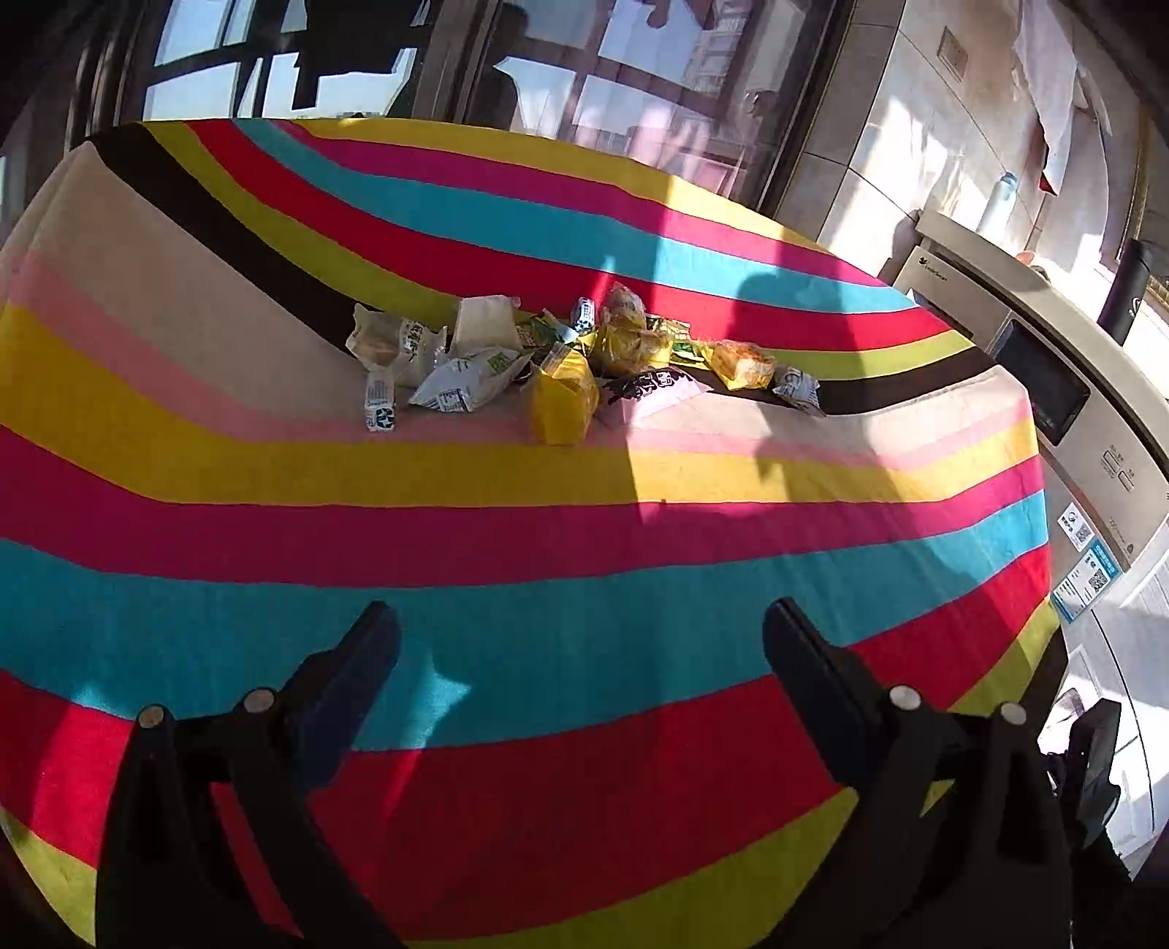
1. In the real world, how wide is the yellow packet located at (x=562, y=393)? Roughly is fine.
39 millimetres
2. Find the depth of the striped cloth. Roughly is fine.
133 millimetres from the camera.
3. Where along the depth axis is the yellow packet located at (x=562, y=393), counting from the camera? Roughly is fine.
Depth: 236 millimetres.
